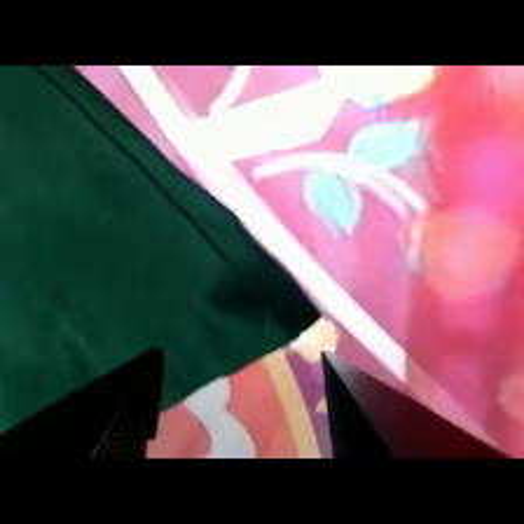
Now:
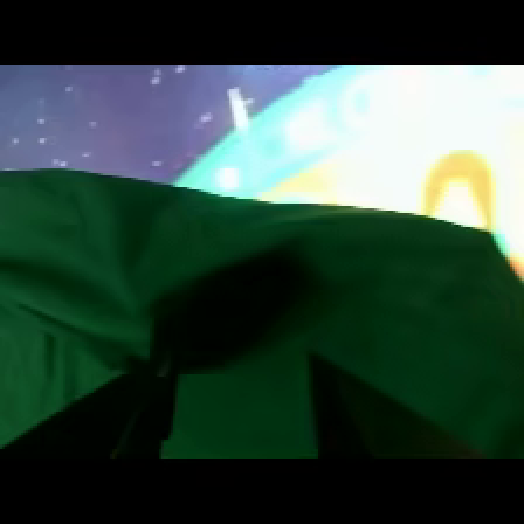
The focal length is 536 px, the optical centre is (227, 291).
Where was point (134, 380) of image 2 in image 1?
on the gripper
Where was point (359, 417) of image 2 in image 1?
on the gripper
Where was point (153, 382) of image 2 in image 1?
on the gripper
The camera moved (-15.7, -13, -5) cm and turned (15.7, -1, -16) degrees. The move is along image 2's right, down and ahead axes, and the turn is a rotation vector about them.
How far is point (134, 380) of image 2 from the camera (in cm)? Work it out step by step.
Same point in image 1: it moves with the camera, so can't triangulate
Depth ≈ 16.1 cm
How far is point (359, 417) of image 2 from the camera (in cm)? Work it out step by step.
Same point in image 1: it moves with the camera, so can't triangulate
Depth ≈ 13.9 cm
